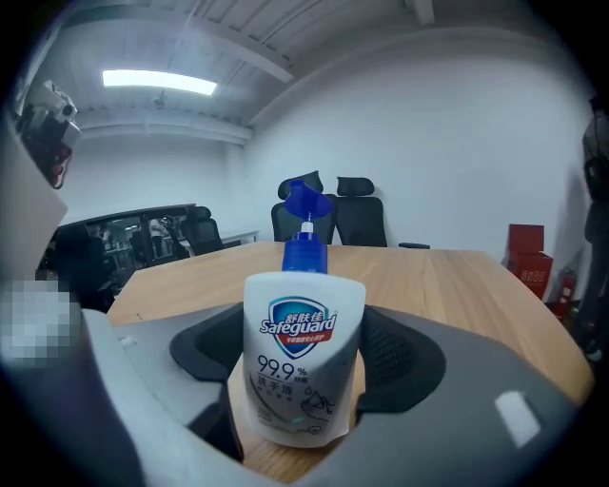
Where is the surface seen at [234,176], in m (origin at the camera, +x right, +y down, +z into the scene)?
(-1.034, -0.960, 1.842)

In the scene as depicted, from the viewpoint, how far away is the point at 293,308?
0.064 m

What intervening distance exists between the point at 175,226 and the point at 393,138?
102.21 inches

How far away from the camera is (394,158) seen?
0.792 meters

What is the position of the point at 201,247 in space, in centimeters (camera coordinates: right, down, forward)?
(-89.5, 4.2, 106.7)

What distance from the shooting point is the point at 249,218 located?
1.996m

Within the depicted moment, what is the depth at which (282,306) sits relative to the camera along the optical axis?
0.064 metres

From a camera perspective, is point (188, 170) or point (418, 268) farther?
point (188, 170)

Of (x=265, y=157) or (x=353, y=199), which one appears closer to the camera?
(x=353, y=199)

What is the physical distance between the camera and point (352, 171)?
0.993 m

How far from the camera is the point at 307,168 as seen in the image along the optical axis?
1228 mm

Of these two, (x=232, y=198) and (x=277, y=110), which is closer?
(x=277, y=110)

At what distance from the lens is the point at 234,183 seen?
1895mm

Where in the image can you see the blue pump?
[305,217]

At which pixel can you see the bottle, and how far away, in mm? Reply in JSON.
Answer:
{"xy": [305, 376], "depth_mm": 58}

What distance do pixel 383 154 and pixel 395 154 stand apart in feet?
0.256

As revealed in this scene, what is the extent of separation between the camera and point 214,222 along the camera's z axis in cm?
129.2

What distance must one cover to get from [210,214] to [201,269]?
107.0 centimetres

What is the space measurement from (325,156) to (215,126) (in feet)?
4.878
